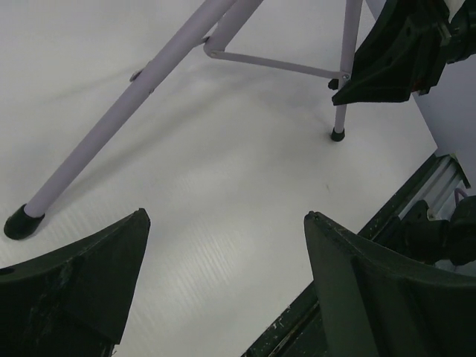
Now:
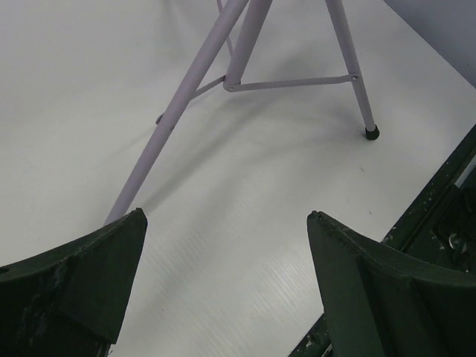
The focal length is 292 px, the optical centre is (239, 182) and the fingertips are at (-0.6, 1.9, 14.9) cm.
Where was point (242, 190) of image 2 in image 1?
[200, 177]
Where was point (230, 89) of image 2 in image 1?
[211, 54]
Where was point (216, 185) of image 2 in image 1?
[174, 166]
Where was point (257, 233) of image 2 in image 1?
[209, 230]
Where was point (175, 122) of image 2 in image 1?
[156, 84]
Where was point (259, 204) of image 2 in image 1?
[216, 197]
